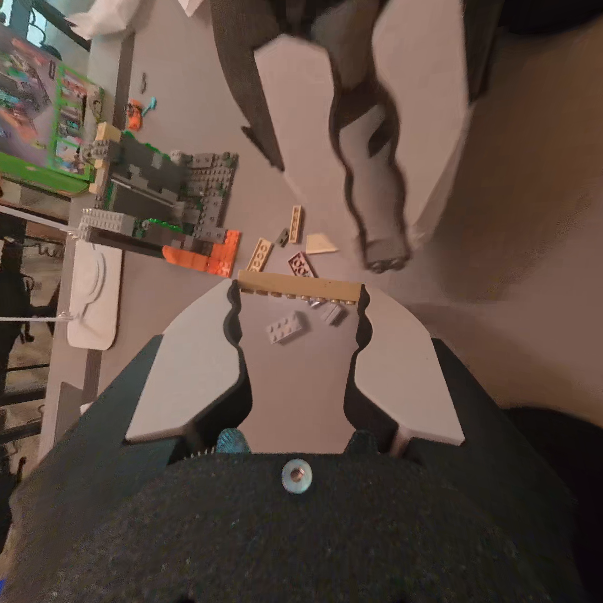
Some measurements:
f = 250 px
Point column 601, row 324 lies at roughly 12.5 cm from the camera.
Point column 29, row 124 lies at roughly 38.6 cm from the camera.
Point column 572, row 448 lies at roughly 11.5 cm from the camera.
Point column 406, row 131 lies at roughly 9.1 cm from the camera.
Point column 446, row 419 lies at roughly 6.4 cm from the camera.
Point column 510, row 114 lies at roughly 15.2 cm from the camera.
